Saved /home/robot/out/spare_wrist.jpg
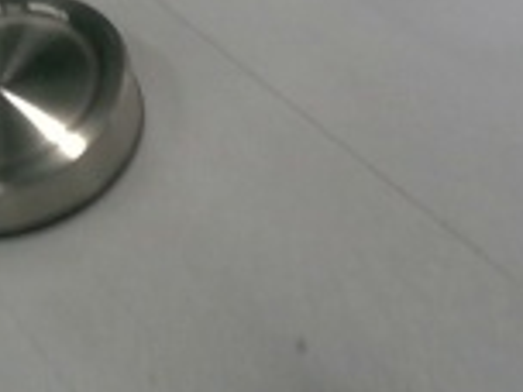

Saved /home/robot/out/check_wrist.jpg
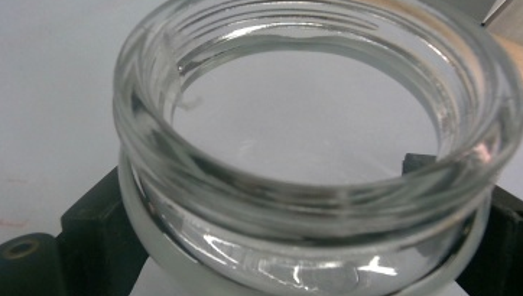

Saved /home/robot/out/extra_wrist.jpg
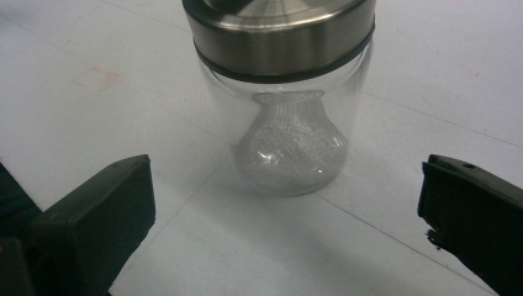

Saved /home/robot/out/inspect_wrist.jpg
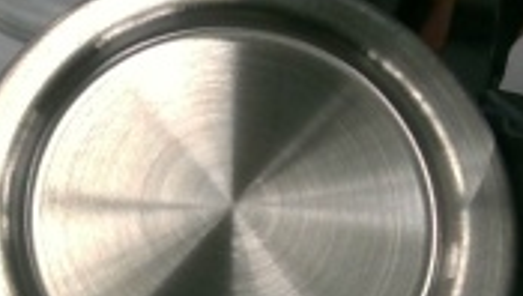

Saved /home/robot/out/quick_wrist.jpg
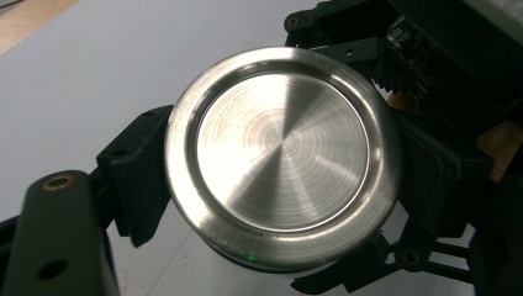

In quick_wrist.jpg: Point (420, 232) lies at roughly 86 millimeters from the camera.
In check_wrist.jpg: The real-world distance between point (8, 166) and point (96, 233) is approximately 140 millimeters.
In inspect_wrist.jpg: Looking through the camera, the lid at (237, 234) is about 83 millimeters away.
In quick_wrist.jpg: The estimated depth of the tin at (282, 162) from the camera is 81 millimeters.
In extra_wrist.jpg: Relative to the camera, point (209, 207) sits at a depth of 167 millimeters.
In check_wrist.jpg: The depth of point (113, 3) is 259 millimeters.
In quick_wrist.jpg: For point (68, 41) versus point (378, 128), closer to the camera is point (378, 128).
